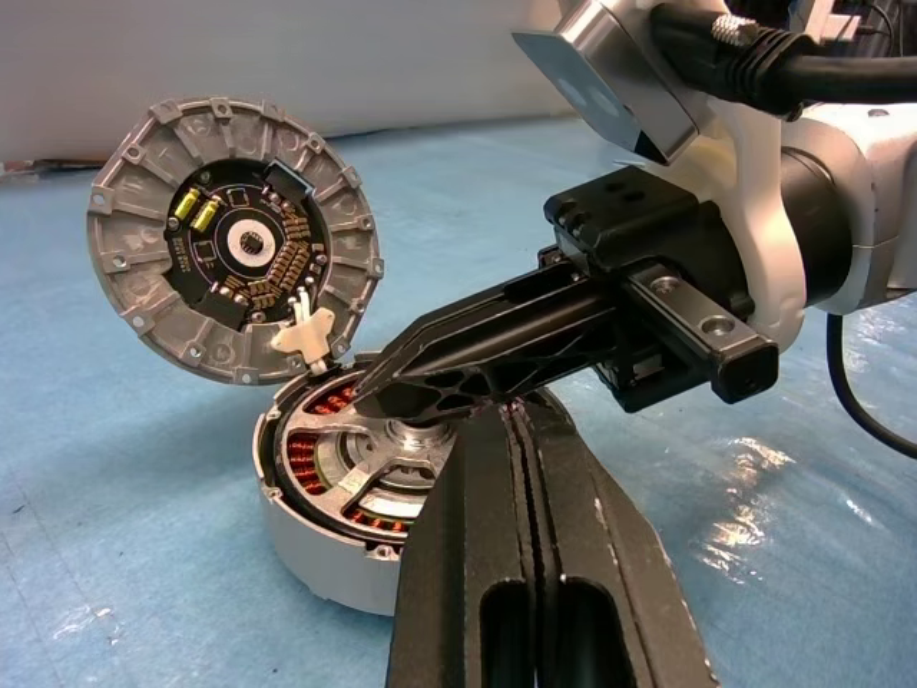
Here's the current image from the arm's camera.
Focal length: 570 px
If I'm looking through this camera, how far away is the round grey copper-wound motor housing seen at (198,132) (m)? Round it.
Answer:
About 0.17 m from the camera.
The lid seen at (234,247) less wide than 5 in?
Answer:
Yes
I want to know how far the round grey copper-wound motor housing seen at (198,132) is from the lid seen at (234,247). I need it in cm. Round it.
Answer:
Estimated: 4 cm.
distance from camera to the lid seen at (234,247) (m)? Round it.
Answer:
Roughly 0.18 m.
